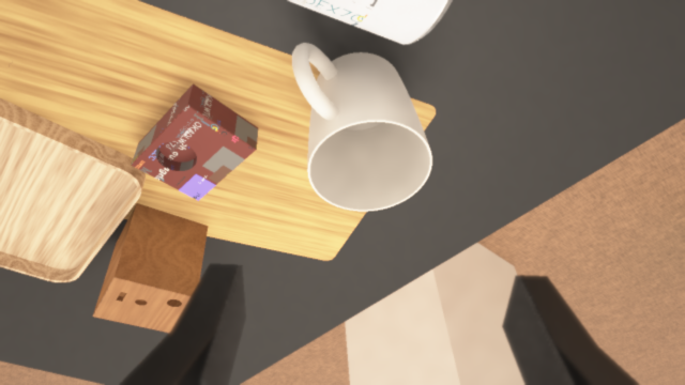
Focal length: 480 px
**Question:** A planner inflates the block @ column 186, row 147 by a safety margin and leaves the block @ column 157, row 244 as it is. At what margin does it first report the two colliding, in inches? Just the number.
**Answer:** 2.2

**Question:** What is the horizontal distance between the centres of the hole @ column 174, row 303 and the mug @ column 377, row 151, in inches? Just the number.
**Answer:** 8.5

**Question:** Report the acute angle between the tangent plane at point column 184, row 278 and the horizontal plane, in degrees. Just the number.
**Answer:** 90

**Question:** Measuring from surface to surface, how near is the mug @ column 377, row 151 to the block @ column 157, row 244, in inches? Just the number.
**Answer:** 6.3

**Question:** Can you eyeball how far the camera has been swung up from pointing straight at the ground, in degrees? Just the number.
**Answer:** 46

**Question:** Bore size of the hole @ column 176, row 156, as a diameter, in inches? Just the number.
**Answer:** 1.2

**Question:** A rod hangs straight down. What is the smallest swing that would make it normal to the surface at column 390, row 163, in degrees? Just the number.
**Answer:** 86

